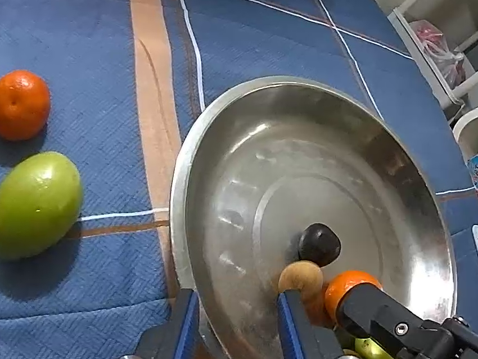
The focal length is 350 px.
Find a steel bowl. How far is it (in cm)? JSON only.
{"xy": [280, 155], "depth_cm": 23.7}
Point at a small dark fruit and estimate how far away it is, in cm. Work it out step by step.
Location: (318, 244)
Opposite edges: (299, 237), (340, 252)
Size in pixels = √((340 - 299)² + (252 - 237)²) = 44 px
True size ≈ 2.8 cm
Depth = focal length · true size / size in pixels = 350 · 2.8 / 44 = 22.3 cm
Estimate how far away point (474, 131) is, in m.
0.438
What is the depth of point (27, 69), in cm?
17.2
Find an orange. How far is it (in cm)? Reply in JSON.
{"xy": [18, 104], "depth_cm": 14.0}
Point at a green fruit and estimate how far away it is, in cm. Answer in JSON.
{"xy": [36, 203], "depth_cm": 12.6}
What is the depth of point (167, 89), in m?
0.210
